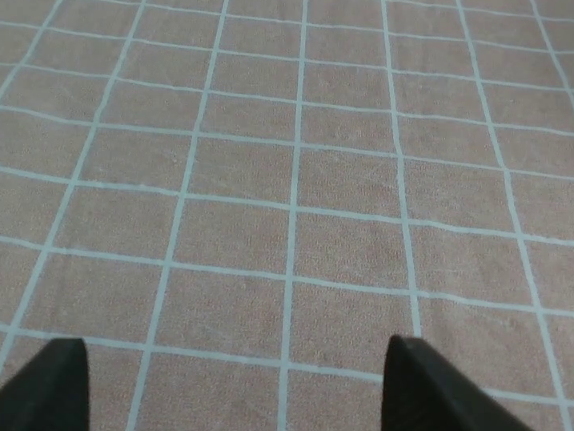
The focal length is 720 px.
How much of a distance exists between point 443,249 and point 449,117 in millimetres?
95

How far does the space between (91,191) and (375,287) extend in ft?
0.403

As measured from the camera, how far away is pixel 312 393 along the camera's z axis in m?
0.247

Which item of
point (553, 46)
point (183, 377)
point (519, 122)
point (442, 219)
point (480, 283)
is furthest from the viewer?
point (553, 46)

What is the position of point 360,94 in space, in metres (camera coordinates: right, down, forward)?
(0.038, -0.063, 0.379)

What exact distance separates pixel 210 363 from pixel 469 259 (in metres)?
0.119

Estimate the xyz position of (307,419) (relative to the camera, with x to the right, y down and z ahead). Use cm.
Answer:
(0.7, 6.6, 24.0)

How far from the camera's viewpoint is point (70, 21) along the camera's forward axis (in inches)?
15.38

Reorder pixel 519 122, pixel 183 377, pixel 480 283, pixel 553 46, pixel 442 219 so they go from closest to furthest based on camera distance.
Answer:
pixel 183 377 → pixel 480 283 → pixel 442 219 → pixel 519 122 → pixel 553 46

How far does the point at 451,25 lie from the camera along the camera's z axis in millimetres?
444

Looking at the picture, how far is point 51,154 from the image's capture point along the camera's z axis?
1.019 feet

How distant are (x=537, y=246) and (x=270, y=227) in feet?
0.367

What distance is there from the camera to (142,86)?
35.7 cm

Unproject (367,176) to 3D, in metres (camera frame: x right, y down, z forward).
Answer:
(0.036, -0.018, 0.332)

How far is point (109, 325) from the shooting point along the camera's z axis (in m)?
0.252

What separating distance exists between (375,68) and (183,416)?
23.4cm

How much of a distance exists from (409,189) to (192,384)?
0.463 feet

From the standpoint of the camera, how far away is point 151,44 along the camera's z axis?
0.385m

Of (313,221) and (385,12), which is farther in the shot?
(385,12)

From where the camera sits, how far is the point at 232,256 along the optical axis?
0.936 feet

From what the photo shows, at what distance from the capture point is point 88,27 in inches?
15.27

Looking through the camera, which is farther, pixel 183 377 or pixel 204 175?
pixel 204 175
